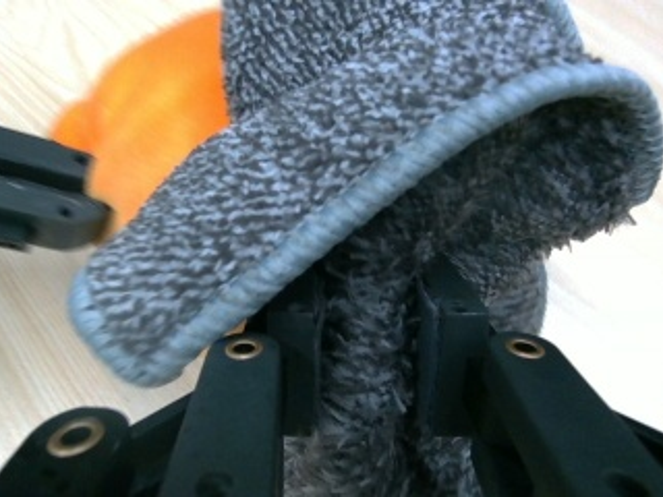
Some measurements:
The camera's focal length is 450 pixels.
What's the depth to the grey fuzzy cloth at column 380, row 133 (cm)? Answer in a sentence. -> Measured from the camera, the grey fuzzy cloth at column 380, row 133 is 6.8 centimeters away.
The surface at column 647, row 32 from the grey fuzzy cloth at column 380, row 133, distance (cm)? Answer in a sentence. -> Taking depth into account, the surface at column 647, row 32 and the grey fuzzy cloth at column 380, row 133 are 30.5 centimeters apart.
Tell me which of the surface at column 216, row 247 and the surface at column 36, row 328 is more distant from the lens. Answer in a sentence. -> Given the surface at column 216, row 247 and the surface at column 36, row 328, the farther one from the lens is the surface at column 36, row 328.
